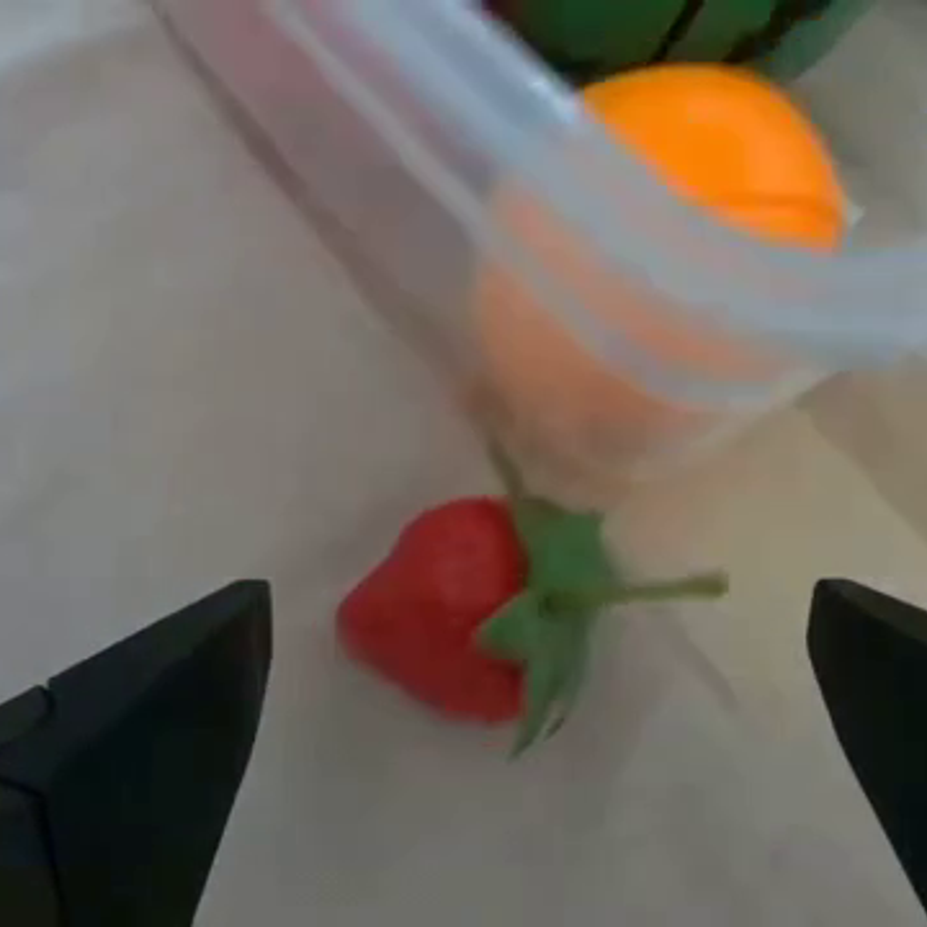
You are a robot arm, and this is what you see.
Q1. Trimming the image upward from its lower edge, which of the red toy strawberry at <467, 616> or the orange ball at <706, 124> is the first to be trimmed off?
A1. the red toy strawberry

Q2. Going to the orange ball after the red toy strawberry at <467, 616>, would the gripper head right or left?
A2. right

Q3. Starting at the middle of the photo, does the path to the orange ball head away from or towards the left border?
A3. away from

